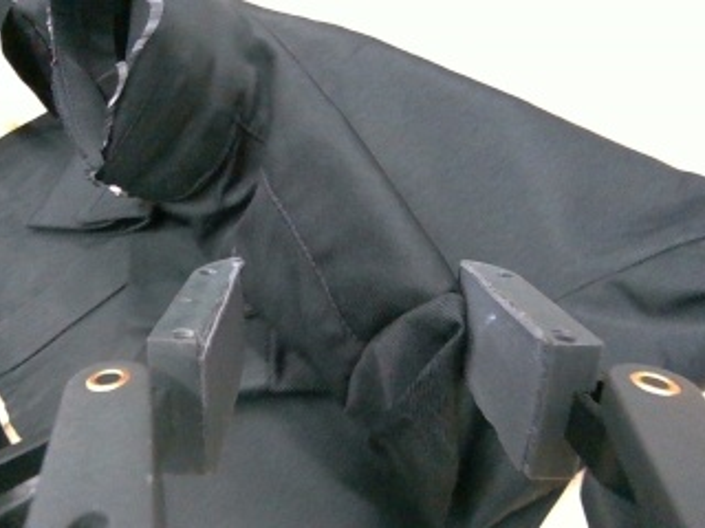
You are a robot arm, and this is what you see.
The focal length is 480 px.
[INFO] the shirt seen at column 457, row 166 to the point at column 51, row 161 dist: 23.2 centimetres
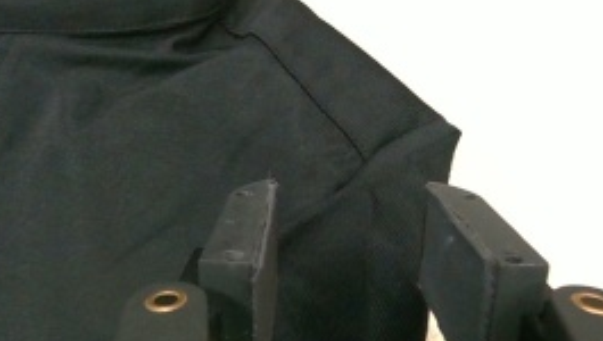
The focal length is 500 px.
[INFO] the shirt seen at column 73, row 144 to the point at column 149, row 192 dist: 2.5 centimetres
